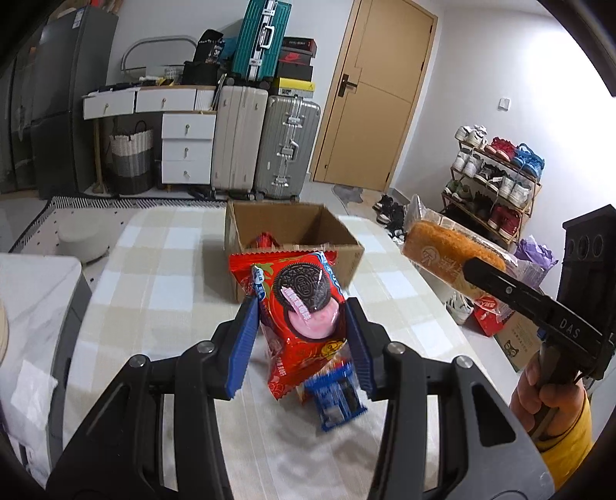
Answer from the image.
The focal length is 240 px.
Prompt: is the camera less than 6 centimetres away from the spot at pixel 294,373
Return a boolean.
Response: false

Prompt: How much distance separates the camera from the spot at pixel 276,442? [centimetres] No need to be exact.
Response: 20 centimetres

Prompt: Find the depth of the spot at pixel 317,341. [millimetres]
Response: 104 millimetres

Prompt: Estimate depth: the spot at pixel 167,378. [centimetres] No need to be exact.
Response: 6 centimetres

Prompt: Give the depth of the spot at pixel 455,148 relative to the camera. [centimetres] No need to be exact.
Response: 200 centimetres

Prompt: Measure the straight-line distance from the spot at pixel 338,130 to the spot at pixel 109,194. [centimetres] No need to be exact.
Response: 243 centimetres

